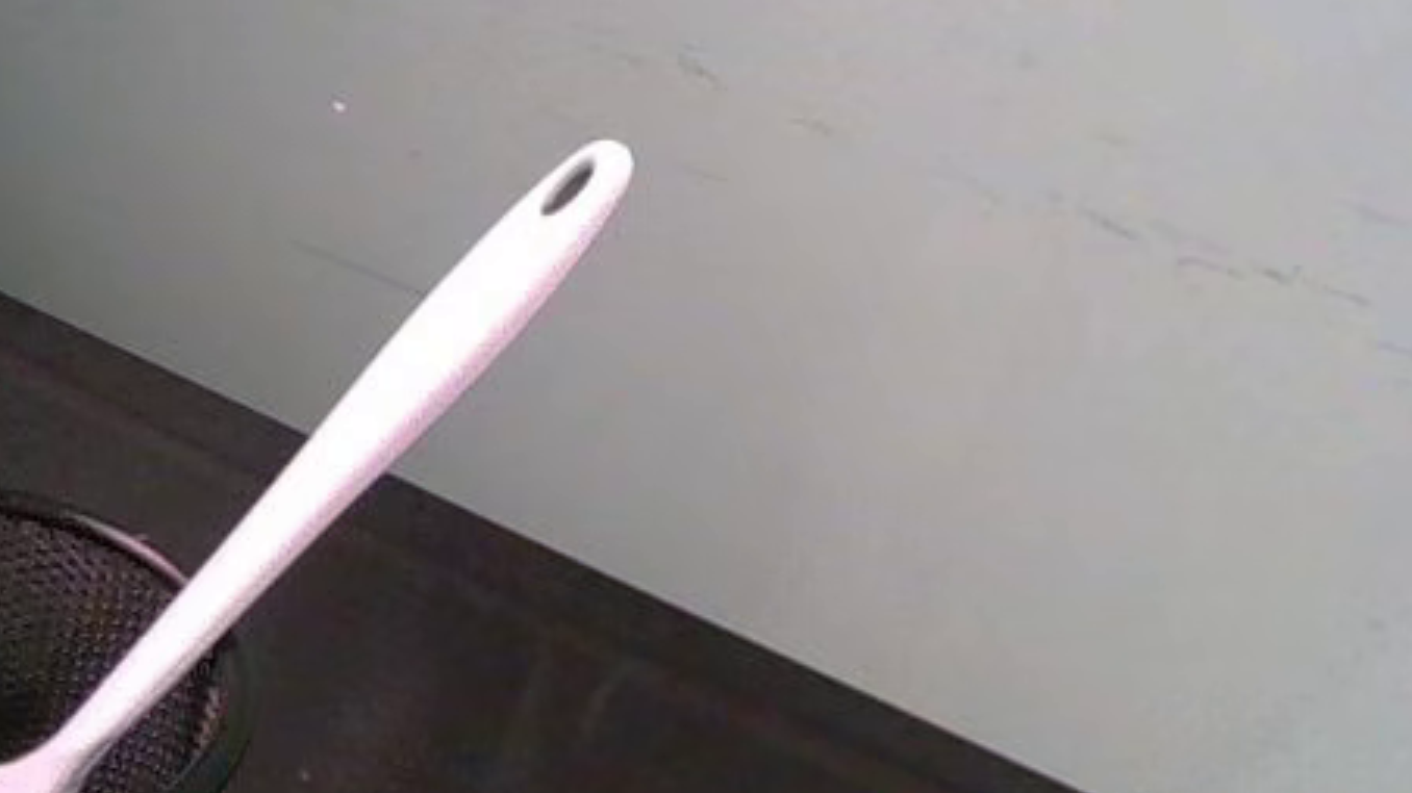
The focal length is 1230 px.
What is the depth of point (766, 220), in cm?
68.1
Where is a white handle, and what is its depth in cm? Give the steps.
Location: (498, 285)
Opposite edges: (75, 761), (621, 147)
Size in the image = sqrt((621 - 75)**2 + (761 - 147)**2) = 822 px
Actual size ~ 12.7 cm
Depth = focal length * actual size / size in the image = 1230 * 12.7 / 822 = 19.0 cm
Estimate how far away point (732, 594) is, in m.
0.77
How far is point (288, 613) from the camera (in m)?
0.37
